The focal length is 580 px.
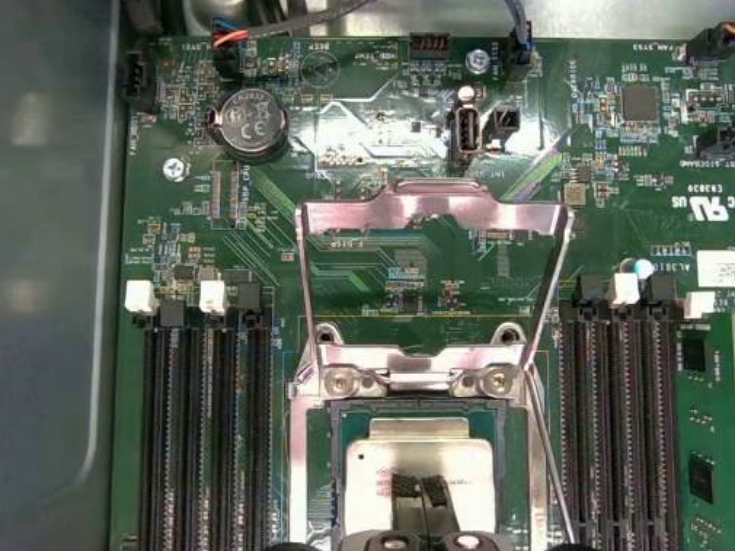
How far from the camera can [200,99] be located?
18.1 centimetres

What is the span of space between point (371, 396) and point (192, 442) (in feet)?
0.178

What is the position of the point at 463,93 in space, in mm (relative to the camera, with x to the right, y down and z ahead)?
(28, -54, 168)

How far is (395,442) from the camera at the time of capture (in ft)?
0.541

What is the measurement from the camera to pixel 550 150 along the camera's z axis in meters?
0.179

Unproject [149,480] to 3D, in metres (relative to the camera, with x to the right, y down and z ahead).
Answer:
(-0.064, 0.060, 0.171)

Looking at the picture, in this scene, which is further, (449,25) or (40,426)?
(449,25)

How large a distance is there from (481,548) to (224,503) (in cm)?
9.3

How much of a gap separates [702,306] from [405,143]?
0.098 m

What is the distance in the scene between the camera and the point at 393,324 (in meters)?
0.175

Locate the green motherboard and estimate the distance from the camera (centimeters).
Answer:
(285,181), 17.9 centimeters

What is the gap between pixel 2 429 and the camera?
0.424ft

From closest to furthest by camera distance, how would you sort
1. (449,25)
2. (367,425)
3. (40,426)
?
(40,426), (367,425), (449,25)

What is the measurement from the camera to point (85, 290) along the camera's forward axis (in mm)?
165

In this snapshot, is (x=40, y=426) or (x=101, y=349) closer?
(x=40, y=426)

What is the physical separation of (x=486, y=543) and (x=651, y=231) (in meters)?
0.115

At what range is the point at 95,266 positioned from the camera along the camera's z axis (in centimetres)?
17.0

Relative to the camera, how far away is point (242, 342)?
0.173m
